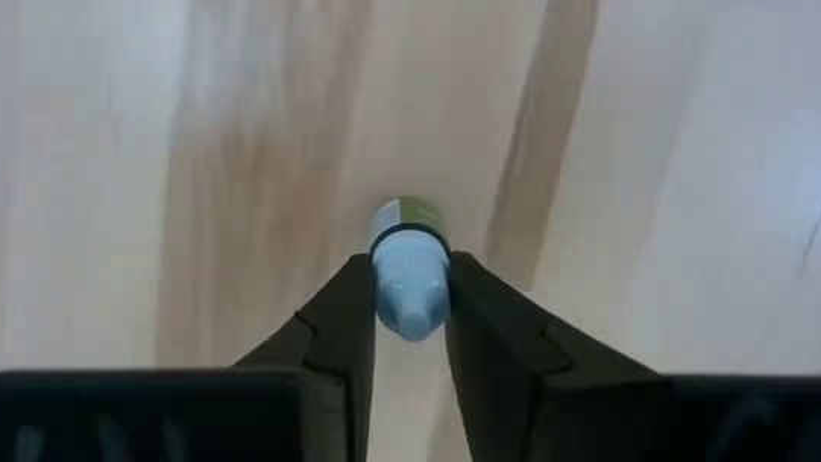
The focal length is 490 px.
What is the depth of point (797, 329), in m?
0.14
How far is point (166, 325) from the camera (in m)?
0.14
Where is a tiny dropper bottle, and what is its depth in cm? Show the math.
Location: (410, 263)
Edges: (374, 268), (449, 268)
Size in the image = 449 - 374 = 75 px
True size ~ 1.5 cm
Distance = focal length * true size / size in the image = 490 * 1.5 / 75 = 9.8 cm
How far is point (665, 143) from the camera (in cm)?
13.0
